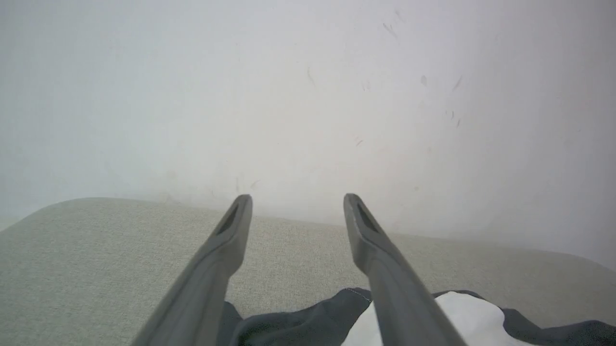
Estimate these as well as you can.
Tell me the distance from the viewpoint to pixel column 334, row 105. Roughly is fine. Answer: 444 millimetres
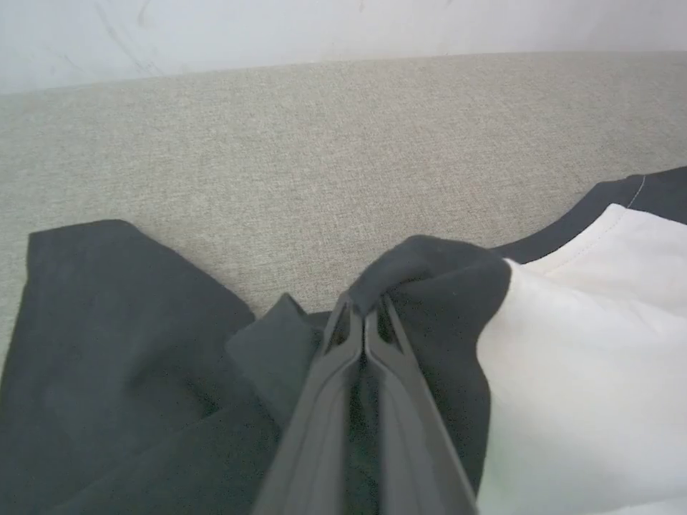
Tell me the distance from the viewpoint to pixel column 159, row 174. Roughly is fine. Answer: 217 millimetres
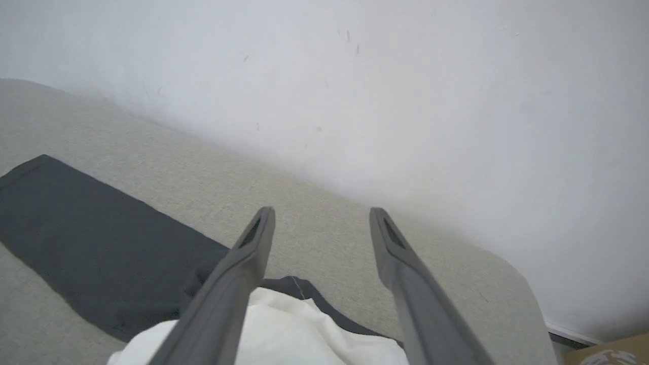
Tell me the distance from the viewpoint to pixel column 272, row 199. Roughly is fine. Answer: 372 millimetres
